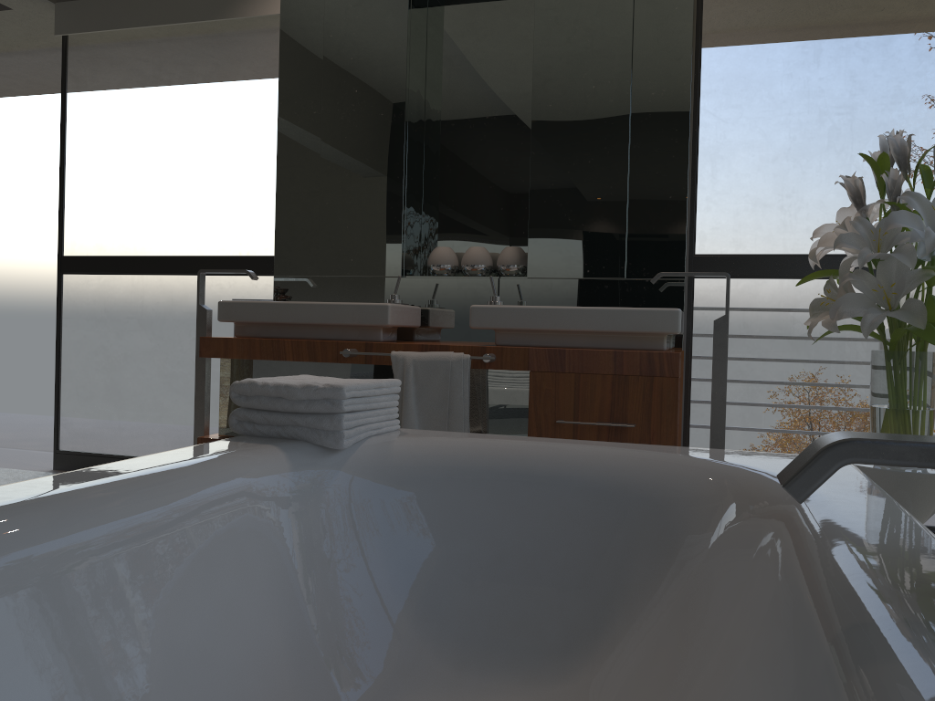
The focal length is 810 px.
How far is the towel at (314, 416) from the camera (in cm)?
195.3
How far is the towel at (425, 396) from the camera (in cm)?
285.3
